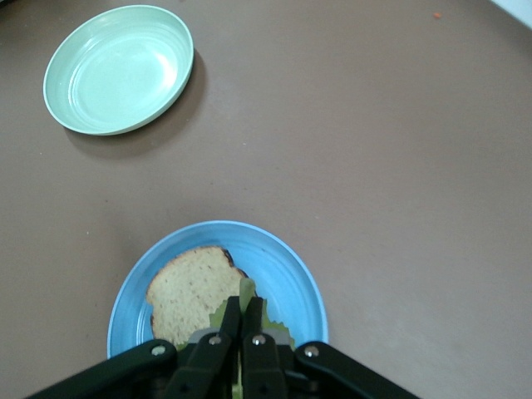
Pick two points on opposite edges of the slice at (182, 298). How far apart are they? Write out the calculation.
Real size: about 9.0 cm
Edges: (151, 323), (230, 261)
Size in pixels = sqrt((230 - 151)^2 + (323 - 261)^2) = 100 px
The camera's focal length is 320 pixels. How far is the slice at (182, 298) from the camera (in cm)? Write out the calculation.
Distance = focal length * real size / size in pixels = 320 * 9.0 / 100 = 28.8 cm
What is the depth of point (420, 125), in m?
0.344
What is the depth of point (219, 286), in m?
0.293
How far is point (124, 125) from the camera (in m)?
0.386
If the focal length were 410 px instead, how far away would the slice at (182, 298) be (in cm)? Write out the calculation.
Distance = focal length * real size / size in pixels = 410 * 9.0 / 100 = 36.9 cm
